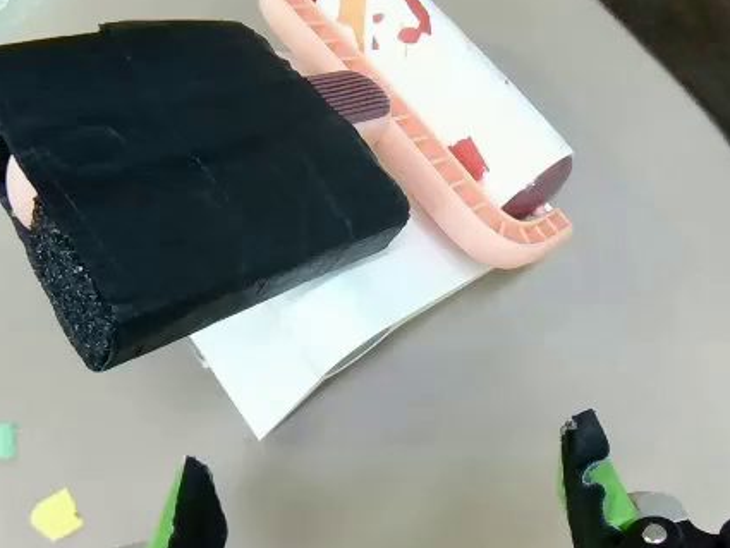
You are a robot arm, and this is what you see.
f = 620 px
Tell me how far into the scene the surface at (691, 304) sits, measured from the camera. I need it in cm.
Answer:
22.8
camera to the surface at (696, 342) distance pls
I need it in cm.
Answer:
22.6
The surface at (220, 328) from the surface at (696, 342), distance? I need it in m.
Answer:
0.186
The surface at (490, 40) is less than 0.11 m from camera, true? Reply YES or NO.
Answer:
NO
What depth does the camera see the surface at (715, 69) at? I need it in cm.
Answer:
23.3
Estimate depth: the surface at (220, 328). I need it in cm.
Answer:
22.3
